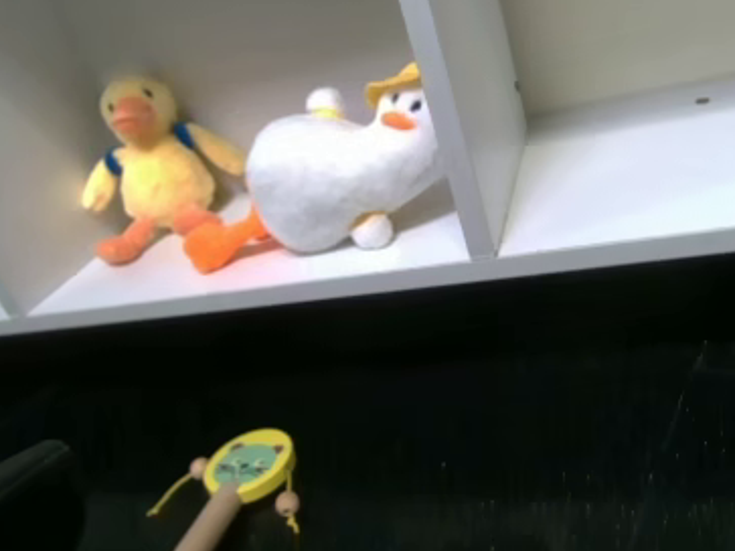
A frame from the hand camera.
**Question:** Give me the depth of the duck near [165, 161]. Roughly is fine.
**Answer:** About 48 cm

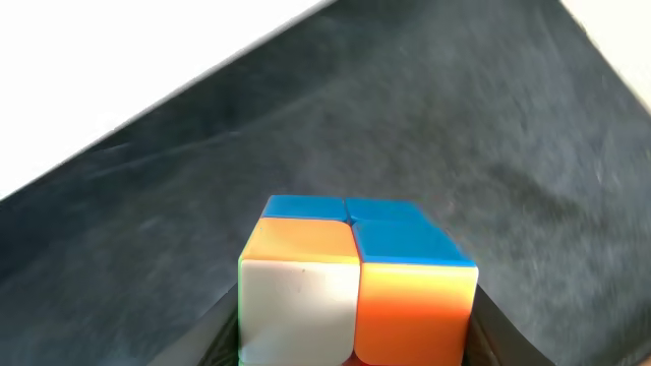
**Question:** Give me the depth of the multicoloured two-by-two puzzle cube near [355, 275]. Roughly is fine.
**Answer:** About 7 cm

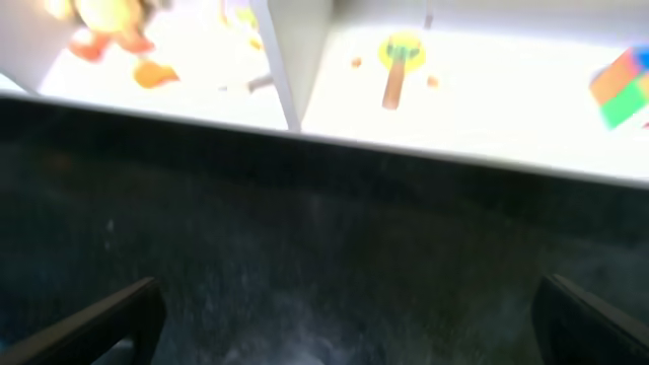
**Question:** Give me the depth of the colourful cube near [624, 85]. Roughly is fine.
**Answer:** About 28 cm

